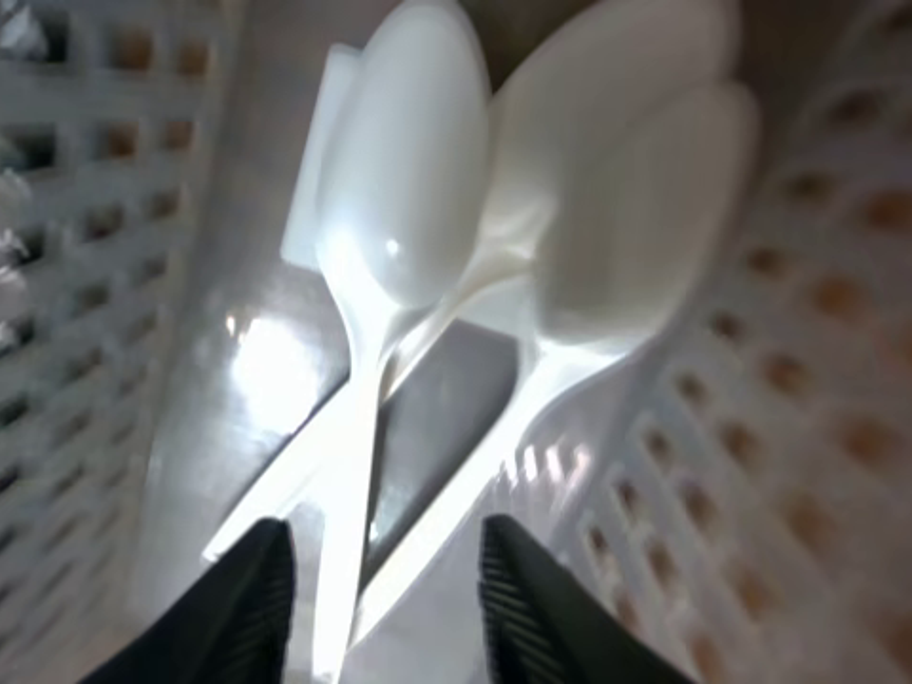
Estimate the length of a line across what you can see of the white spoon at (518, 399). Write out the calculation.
Real size ≈ 16.3 cm
Edge pixels: (355, 628), (741, 88)
Size in pixels = √((741 − 355)² + (628 − 88)²) = 664 px
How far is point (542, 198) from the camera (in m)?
0.126
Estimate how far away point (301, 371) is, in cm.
14.9
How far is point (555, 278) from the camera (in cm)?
13.2
